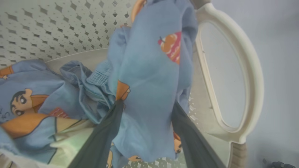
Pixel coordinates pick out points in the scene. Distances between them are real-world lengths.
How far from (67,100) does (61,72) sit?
62 mm

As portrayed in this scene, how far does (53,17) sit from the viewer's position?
12.0 centimetres

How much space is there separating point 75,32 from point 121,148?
16.1 cm

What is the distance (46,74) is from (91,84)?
8.1 cm

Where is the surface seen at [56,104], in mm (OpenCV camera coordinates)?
(-120, 20, 143)

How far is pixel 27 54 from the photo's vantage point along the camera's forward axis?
0.153 meters

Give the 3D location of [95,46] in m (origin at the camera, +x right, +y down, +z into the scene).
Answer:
(-0.091, -0.071, 0.189)

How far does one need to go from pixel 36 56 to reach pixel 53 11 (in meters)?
0.091

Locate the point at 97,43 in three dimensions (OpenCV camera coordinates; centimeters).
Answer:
(-8.5, -7.4, 18.2)

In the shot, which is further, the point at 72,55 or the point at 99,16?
the point at 72,55

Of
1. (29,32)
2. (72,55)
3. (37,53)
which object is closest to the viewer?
(29,32)

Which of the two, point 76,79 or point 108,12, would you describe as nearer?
point 108,12

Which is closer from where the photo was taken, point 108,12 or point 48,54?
point 108,12

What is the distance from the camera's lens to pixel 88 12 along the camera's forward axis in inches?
5.09

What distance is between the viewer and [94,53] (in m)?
0.199

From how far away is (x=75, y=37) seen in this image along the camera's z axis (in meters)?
0.158

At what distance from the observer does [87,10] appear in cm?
12.6

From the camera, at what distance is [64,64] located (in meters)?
0.191

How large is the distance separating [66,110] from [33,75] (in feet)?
0.290

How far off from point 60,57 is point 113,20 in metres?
0.117

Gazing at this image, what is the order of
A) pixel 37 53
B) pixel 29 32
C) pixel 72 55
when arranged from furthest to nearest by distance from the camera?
pixel 72 55, pixel 37 53, pixel 29 32

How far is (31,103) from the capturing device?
0.145 m

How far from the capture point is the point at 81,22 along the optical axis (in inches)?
5.46
